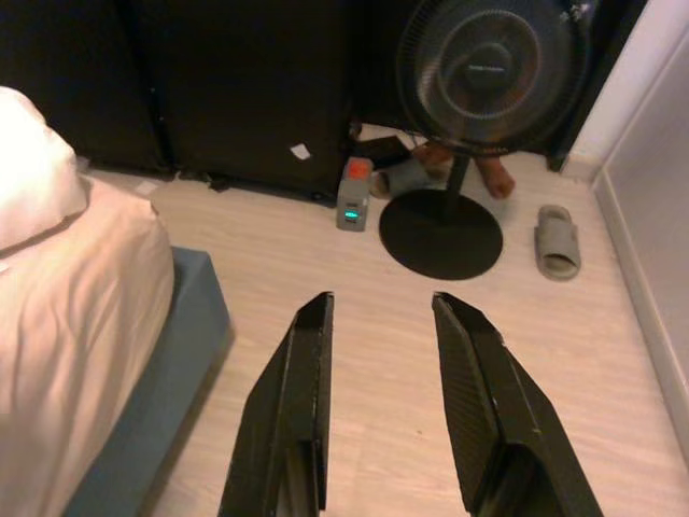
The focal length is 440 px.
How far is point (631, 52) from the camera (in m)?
1.10
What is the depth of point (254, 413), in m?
0.07
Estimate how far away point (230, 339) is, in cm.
92.5
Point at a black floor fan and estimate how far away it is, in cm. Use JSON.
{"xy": [491, 70], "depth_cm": 80.9}
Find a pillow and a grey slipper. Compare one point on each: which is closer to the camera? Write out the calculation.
Pillow: at (41, 189), depth ≈ 43.5 cm
Grey slipper: at (558, 257), depth ≈ 110.0 cm
Depths: 43.5 < 110.0
Answer: pillow
